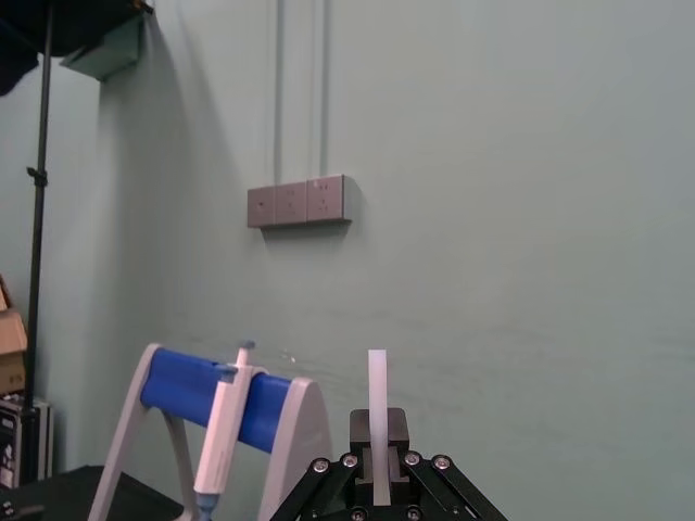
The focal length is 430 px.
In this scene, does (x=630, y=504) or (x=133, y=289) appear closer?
(x=630, y=504)

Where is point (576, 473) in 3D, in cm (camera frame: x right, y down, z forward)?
(32.6, 30.0, 61.5)

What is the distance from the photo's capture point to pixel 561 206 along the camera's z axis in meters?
0.642

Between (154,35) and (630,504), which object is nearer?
(630,504)

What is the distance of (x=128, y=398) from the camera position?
1.817ft

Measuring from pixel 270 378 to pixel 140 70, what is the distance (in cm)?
127.3

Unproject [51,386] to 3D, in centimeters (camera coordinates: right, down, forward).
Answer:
(-112.2, 44.8, 158.4)

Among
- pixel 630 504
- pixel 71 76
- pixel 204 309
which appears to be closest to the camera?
pixel 630 504

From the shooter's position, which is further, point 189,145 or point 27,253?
point 27,253

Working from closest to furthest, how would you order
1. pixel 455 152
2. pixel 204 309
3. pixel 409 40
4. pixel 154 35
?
pixel 455 152 < pixel 409 40 < pixel 204 309 < pixel 154 35

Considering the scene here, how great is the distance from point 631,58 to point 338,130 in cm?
50.6

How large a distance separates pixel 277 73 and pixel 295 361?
2.146ft

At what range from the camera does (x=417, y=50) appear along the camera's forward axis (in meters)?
0.783

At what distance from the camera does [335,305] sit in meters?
0.867

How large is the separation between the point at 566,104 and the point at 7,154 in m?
2.315

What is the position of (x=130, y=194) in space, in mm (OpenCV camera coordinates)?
(-682, -225, 1314)

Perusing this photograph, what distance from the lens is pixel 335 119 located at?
88.2cm

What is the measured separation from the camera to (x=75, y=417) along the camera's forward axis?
1.473 m

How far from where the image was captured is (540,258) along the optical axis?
0.656 metres

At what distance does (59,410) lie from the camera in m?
1.544

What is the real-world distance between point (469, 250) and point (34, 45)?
114.9 cm

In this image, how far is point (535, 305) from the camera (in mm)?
656

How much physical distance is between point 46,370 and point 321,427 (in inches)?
65.60
